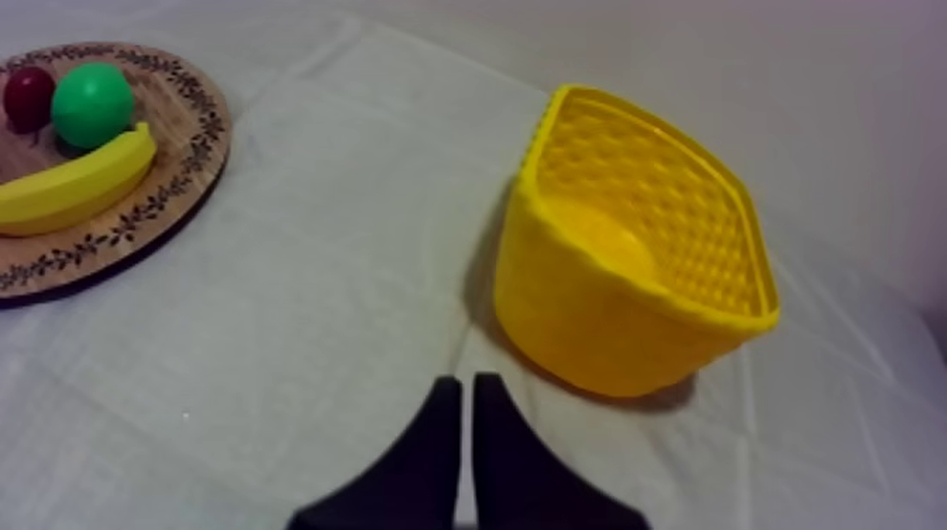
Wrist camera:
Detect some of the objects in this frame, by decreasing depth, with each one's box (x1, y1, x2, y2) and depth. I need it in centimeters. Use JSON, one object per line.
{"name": "yellow plastic basket", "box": [495, 86, 779, 398], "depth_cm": 46.4}
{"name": "round wooden tray", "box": [0, 42, 231, 306], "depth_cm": 36.7}
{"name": "green toy fruit", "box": [52, 63, 134, 149], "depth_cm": 28.6}
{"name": "yellow toy banana", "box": [0, 123, 156, 237], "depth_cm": 25.7}

